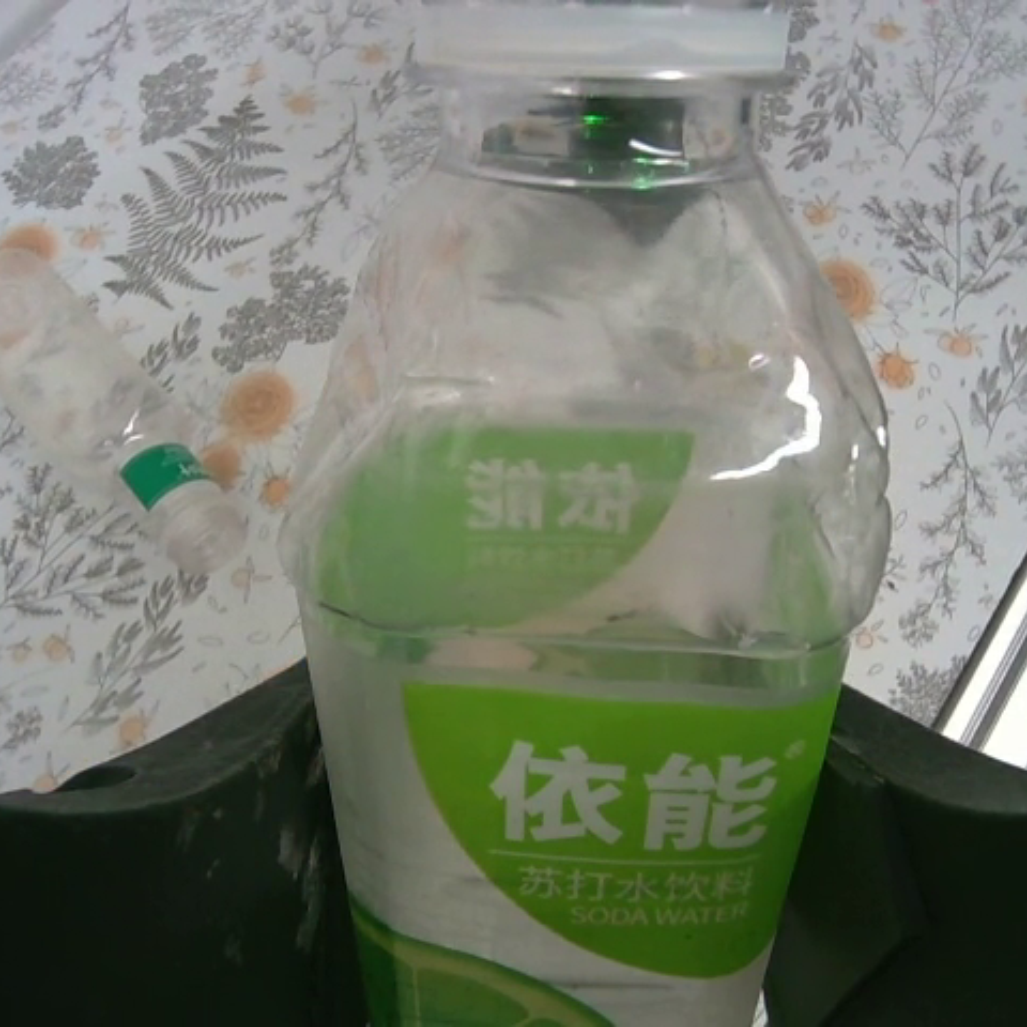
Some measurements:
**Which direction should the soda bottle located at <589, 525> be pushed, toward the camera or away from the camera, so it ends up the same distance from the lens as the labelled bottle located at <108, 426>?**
Away from the camera

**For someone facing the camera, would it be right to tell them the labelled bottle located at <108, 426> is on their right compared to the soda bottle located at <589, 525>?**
Yes

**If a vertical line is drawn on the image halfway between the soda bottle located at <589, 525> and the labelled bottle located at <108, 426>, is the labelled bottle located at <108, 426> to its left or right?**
Left

